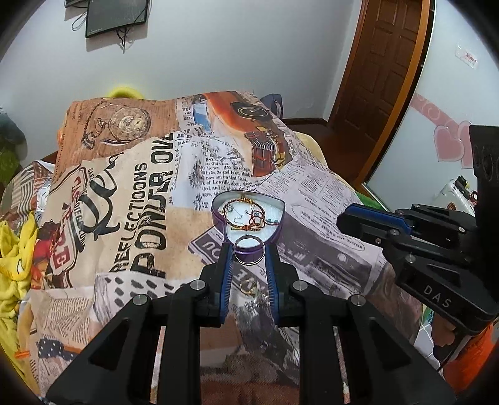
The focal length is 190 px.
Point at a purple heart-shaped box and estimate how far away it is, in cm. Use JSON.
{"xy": [248, 253], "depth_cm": 21.5}
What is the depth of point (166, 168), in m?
0.299
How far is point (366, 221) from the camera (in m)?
0.122
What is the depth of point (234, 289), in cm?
19.7
